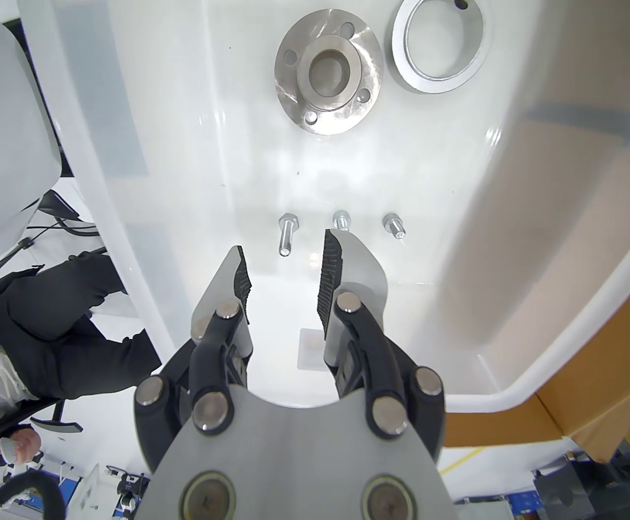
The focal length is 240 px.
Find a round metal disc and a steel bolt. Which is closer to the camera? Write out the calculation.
Round metal disc: pixel (327, 22), depth ≈ 10.6 cm
Steel bolt: pixel (392, 222), depth ≈ 16.2 cm
Compare the depths: 10.6 < 16.2
Closer: round metal disc
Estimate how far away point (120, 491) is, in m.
3.583
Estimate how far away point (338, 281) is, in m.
0.099
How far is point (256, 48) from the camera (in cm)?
12.1
